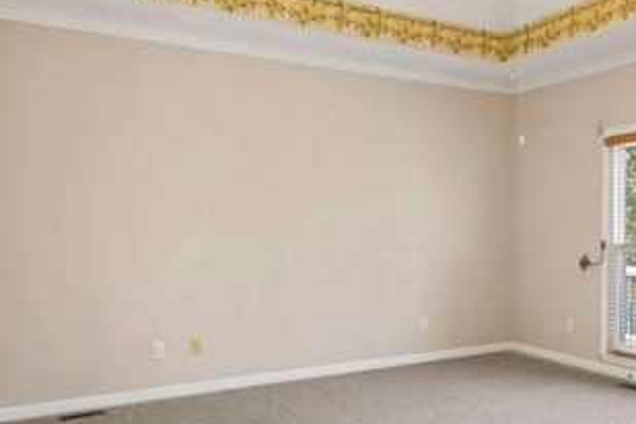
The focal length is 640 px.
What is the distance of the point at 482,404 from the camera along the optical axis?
14.4 ft

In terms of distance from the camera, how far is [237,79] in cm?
525

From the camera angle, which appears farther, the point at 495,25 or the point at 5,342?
the point at 495,25

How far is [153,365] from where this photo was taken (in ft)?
16.3

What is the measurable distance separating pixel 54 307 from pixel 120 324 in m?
0.42

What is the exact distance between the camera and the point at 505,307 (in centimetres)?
622

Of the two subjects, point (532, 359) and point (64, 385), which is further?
point (532, 359)

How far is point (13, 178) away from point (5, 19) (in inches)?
40.4

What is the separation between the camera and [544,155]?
587 centimetres

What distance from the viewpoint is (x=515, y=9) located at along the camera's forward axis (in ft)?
17.5

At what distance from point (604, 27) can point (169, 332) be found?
3906 millimetres

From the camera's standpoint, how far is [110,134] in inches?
193

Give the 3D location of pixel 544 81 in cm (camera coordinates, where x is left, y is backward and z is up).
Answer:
(-215, -585, 124)

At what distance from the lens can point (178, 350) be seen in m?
5.02

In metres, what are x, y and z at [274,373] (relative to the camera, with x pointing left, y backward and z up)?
(0.31, -5.27, -1.29)

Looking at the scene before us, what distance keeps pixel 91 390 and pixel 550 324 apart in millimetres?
3813

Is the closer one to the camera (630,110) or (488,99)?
(630,110)

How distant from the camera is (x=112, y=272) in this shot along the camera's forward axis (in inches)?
192

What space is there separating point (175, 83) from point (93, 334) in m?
1.88

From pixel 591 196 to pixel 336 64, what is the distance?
2.48 m

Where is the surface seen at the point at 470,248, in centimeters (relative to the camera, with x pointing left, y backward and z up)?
(-148, -607, -35)
